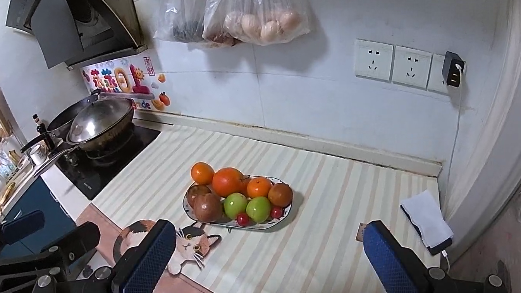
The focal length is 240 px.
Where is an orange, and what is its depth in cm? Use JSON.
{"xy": [258, 186], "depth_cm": 55.5}
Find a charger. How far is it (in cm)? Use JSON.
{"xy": [454, 66], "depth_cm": 34.5}
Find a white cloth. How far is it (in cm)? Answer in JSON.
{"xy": [424, 212], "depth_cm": 46.9}
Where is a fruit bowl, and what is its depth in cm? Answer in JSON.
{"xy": [224, 221], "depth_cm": 53.3}
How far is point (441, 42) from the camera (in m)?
0.367
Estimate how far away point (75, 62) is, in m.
0.874
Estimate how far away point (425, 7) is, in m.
0.338
